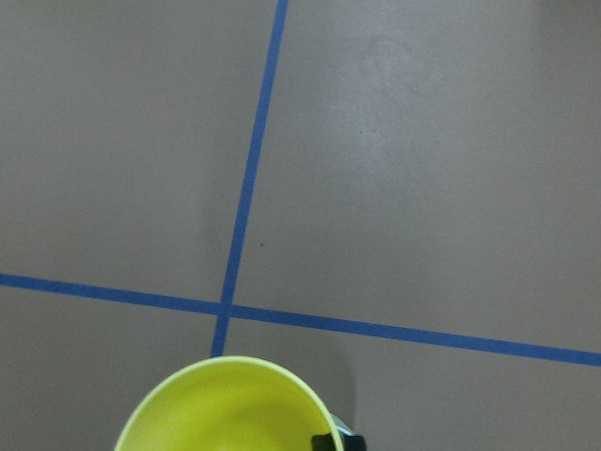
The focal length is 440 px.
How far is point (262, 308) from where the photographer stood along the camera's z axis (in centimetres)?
35.7

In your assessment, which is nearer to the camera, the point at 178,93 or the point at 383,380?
the point at 383,380

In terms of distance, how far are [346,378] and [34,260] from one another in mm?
278

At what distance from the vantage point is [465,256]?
1.186 feet

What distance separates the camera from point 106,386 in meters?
0.348

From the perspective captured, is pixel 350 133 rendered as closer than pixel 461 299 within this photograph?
No

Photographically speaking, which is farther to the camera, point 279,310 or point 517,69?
point 517,69

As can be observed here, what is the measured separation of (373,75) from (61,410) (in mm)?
384

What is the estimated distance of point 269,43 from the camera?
403 millimetres

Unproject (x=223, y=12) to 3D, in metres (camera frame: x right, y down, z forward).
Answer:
(-0.072, -0.200, 0.410)

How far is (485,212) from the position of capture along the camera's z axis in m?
0.368

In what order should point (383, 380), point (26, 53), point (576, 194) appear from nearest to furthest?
point (383, 380)
point (576, 194)
point (26, 53)

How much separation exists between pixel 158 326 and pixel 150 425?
0.648ft

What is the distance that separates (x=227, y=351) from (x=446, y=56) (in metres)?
0.321

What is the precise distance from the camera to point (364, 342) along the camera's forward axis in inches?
13.79

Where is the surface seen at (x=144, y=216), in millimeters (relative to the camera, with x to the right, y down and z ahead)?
(-134, -8, 374)

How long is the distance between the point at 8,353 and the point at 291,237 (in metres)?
0.249

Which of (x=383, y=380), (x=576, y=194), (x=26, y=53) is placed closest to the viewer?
(x=383, y=380)

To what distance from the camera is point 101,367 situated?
35.1 cm

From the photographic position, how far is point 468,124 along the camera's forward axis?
0.383m

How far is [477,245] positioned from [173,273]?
0.833 feet

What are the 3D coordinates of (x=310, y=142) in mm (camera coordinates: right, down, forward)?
(9, -73, 383)

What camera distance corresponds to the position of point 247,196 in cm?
37.5
